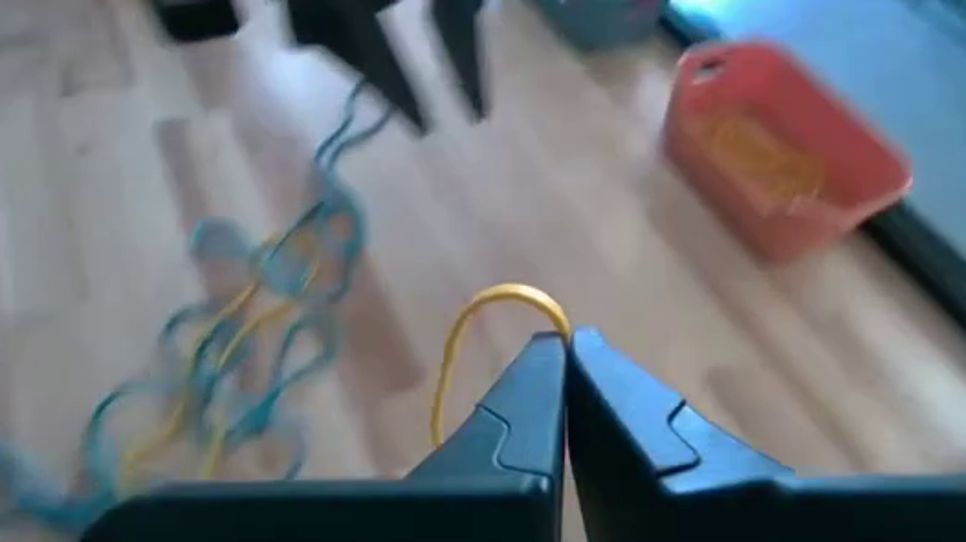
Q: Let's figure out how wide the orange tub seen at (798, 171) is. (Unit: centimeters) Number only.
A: 15
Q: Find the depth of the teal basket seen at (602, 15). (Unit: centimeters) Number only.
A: 46
